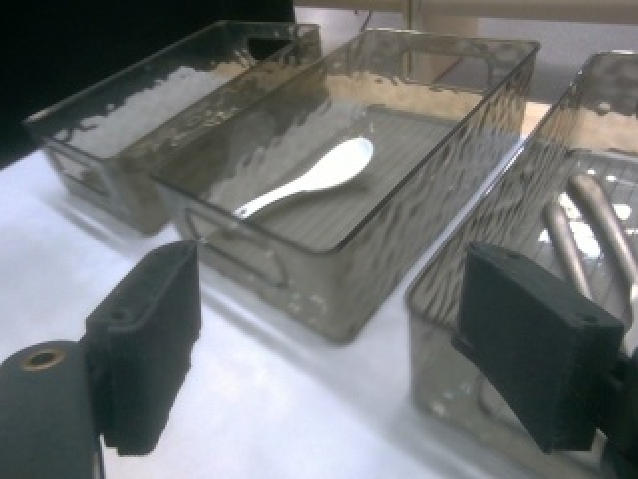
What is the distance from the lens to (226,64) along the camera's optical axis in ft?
1.743

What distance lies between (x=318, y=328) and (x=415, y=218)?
0.086m

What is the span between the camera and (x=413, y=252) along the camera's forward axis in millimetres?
276

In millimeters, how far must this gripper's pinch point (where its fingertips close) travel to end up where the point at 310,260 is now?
92

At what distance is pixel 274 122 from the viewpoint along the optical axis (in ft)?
1.153

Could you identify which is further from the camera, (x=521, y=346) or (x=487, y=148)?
(x=487, y=148)

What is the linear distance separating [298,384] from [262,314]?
55 mm

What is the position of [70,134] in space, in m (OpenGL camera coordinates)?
(-0.240, 0.101, -0.402)

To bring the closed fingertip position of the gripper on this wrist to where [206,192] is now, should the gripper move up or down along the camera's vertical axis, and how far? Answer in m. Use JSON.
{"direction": "up", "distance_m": 0.042}

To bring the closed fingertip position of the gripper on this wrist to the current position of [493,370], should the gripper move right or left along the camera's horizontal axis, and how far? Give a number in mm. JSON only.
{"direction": "right", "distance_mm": 34}

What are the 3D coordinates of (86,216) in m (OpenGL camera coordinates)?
(-0.213, 0.021, -0.383)

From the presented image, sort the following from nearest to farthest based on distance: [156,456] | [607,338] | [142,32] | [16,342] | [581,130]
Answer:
[607,338] → [156,456] → [16,342] → [581,130] → [142,32]

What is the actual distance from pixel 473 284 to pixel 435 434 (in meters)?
0.141

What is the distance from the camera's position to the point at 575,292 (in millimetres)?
79

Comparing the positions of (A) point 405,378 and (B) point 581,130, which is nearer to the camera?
(A) point 405,378

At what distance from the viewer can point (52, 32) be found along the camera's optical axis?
636mm

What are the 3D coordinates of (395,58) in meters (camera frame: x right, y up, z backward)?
(0.071, 0.169, -0.409)

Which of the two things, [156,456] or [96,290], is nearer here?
[156,456]

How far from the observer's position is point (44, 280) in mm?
327

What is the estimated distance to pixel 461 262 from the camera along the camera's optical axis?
21.4cm

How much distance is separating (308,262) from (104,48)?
0.712 metres

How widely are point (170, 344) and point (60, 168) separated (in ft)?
1.272

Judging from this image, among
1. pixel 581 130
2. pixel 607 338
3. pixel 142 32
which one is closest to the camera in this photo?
pixel 607 338

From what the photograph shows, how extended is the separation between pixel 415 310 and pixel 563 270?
0.147 meters

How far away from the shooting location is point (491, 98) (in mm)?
290

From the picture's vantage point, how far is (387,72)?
1.385ft

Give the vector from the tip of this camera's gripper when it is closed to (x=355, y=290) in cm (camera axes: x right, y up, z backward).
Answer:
(1.8, -2.0, -11.8)
